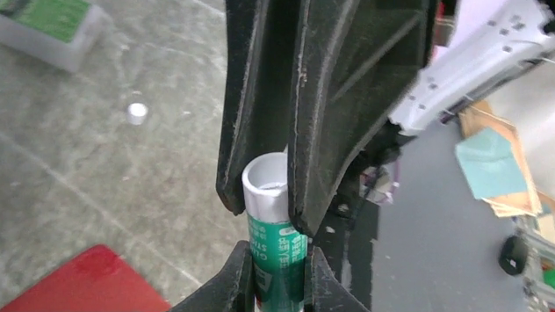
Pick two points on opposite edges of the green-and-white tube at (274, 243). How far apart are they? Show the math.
True size: about 1.8 cm
Edges: (250, 247), (307, 239)
Apparent size = sqrt((307 - 250)^2 + (247 - 239)^2) = 58 px
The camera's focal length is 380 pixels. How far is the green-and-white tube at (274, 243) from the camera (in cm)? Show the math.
Distance = focal length * true size / apparent size = 380 * 1.8 / 58 = 11.8 cm
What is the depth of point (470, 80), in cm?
44.0
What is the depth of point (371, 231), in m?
0.61
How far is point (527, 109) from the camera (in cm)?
108.6
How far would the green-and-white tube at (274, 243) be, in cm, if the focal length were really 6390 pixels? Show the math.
Distance = focal length * true size / apparent size = 6390 * 1.8 / 58 = 198.3 cm
